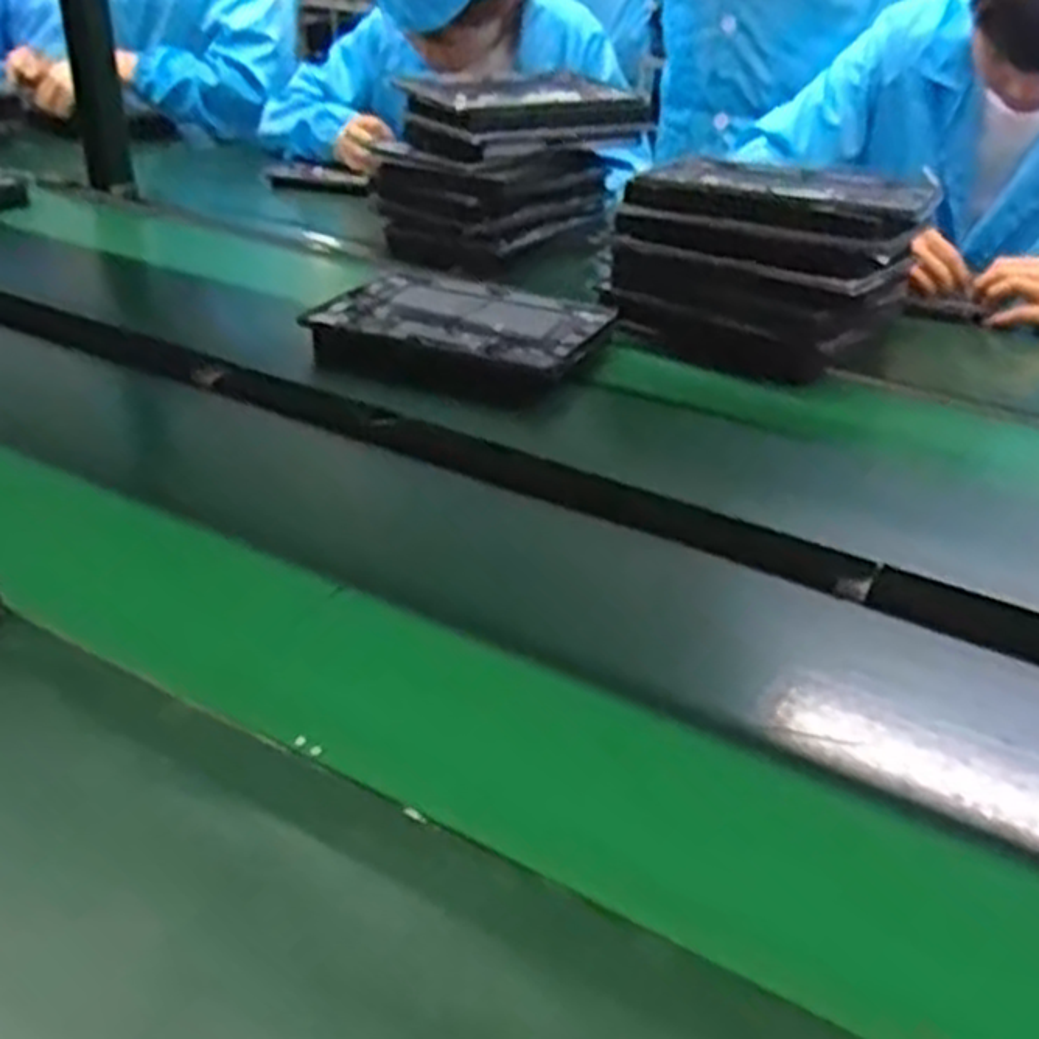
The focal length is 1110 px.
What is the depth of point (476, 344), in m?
1.023
